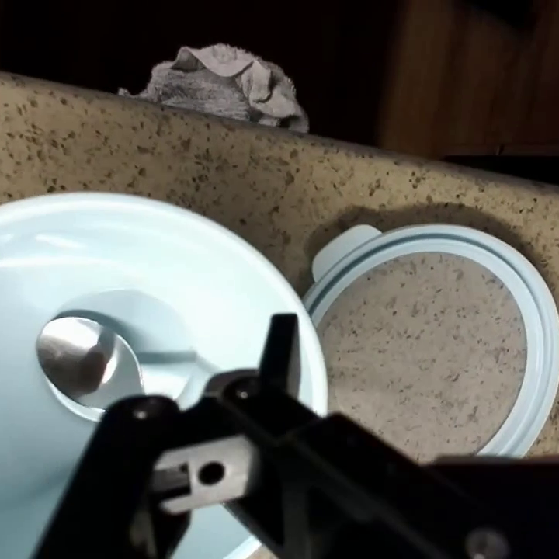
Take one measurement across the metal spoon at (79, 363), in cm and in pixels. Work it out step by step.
Real span ≈ 4.2 cm
Edge pixels: (47, 377), (127, 344)
Apparent span = √((127 − 47)² + (377 − 344)²) = 87 px
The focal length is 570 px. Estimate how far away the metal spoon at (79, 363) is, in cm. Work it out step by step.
Depth = focal length × real span ÷ apparent span = 570 × 4.2 ÷ 87 = 27.5 cm
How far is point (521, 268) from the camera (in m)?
0.35
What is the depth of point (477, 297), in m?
0.36
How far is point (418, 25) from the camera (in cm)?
112.1
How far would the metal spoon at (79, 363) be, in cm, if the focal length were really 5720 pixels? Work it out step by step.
Depth = focal length × real span ÷ apparent span = 5720 × 4.2 ÷ 87 = 276.1 cm
